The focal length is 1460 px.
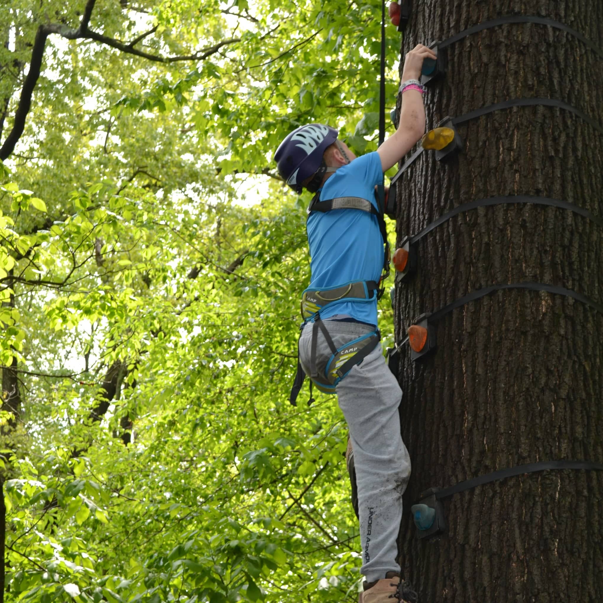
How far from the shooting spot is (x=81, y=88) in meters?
27.2

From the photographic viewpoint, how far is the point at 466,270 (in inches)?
201

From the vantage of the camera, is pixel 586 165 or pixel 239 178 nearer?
pixel 586 165

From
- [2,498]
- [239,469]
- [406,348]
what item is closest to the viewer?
[406,348]

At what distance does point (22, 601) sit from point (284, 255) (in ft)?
20.4

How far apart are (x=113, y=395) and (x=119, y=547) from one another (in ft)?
70.7

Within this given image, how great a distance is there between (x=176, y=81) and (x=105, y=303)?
2326 mm

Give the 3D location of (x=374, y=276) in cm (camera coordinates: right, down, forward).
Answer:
(29, -10, 576)

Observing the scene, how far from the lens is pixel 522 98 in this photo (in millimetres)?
5281

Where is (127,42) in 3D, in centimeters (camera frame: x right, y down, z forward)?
(-333, -496, 2803)

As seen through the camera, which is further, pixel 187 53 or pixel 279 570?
pixel 187 53

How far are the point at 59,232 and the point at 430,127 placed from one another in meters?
7.80

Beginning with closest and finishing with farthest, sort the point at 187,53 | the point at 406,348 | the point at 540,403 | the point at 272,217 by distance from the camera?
the point at 540,403 < the point at 406,348 < the point at 272,217 < the point at 187,53

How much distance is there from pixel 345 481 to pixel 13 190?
810cm

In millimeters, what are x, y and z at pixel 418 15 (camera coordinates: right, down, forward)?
(505, -1241, 6344)

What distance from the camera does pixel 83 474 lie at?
667 inches

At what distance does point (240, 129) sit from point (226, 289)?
554cm

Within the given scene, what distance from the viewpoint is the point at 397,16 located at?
257 inches

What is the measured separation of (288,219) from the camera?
48.0 ft

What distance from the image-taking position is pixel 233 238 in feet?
115

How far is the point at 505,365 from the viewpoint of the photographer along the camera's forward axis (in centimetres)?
473

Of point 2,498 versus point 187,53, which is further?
point 187,53

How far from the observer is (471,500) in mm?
4586
